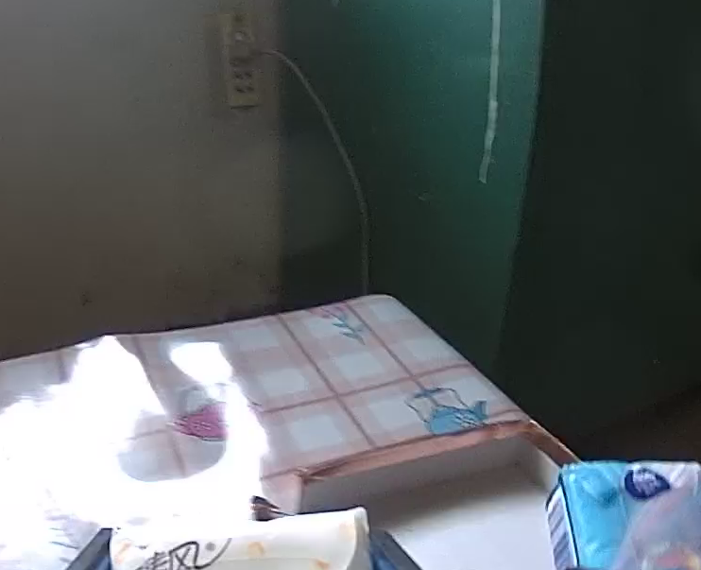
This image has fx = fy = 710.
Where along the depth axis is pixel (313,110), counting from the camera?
111.0cm
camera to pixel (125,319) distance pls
120.4cm
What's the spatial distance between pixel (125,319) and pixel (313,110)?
49.0cm
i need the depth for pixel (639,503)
18.6cm
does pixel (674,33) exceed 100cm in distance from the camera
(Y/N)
N
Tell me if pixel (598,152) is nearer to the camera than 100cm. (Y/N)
Y
